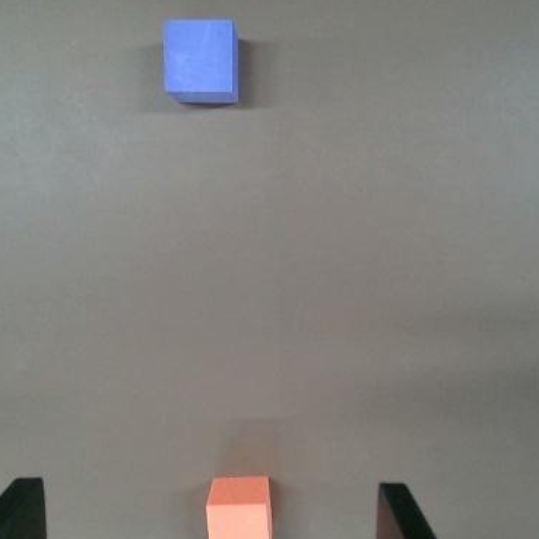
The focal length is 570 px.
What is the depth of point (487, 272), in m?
0.563
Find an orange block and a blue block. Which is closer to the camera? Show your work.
Orange block: at (238, 507), depth ≈ 56.1 cm
Blue block: at (202, 69), depth ≈ 48.8 cm
Depths: 48.8 < 56.1
Answer: blue block
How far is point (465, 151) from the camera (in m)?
0.545
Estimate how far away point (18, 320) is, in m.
0.595
